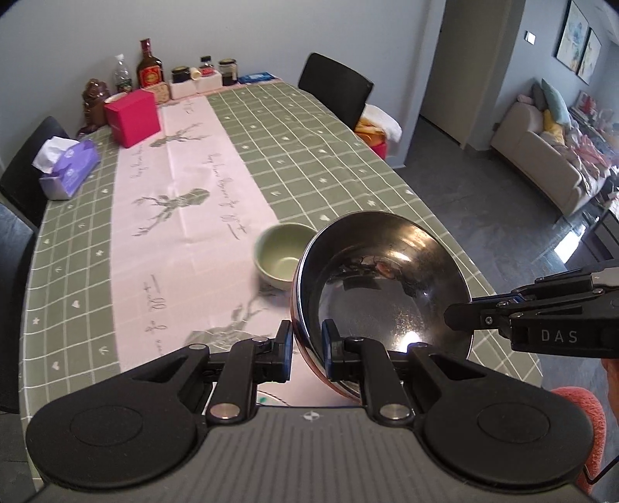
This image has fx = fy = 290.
1. Distance from camera: which is greater, the small pale green bowl at x=282, y=255 or the large shiny steel bowl at x=387, y=279?
The small pale green bowl
2. The purple tissue box at x=70, y=170 vs point x=532, y=345, which is nearer the lens?
Point x=532, y=345
3. Checking: how far is the purple tissue box at x=70, y=170 from the small pale green bowl at x=282, y=255?
0.555 meters
